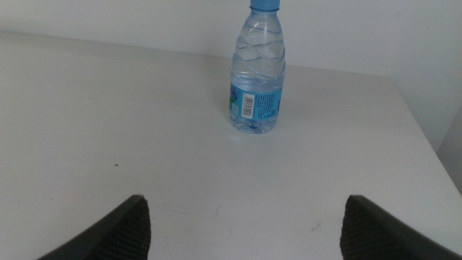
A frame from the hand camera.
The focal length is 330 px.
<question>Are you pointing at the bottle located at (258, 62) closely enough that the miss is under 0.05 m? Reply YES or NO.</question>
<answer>YES</answer>
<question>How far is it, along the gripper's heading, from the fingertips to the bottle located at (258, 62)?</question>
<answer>~27.8 cm</answer>
